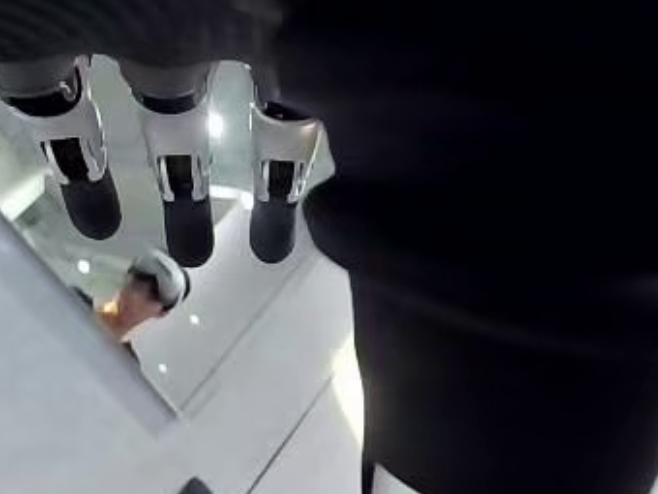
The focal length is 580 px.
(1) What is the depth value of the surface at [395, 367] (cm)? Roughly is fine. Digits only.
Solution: 7
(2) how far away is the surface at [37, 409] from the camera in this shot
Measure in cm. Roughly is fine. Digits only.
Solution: 65
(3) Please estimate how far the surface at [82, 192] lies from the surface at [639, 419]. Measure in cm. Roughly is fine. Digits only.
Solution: 15
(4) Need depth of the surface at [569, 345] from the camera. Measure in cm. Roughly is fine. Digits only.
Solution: 6
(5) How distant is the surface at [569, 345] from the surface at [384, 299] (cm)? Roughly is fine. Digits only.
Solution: 2
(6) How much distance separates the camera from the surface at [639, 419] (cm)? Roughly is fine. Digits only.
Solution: 6
